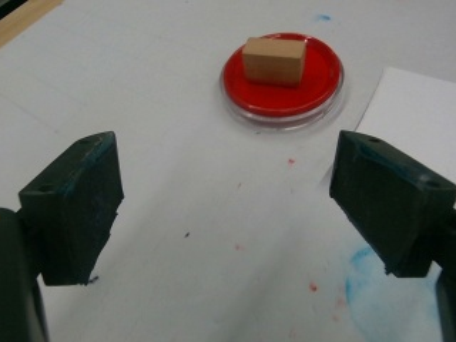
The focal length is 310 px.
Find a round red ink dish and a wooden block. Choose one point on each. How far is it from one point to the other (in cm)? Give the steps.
Round red ink dish: pixel (277, 107), depth ≈ 18.6 cm
Wooden block: pixel (272, 56), depth ≈ 18.1 cm
Difference across the image ≈ 2.9 cm
Depth difference = 18.6 − 18.1 = 0.5 cm
Distance = √(difference across the image² + depth difference²) = √(2.9² + 0.5²) = 2.9 cm
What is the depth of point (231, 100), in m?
0.20
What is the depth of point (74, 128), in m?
0.23
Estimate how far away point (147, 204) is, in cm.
18.5
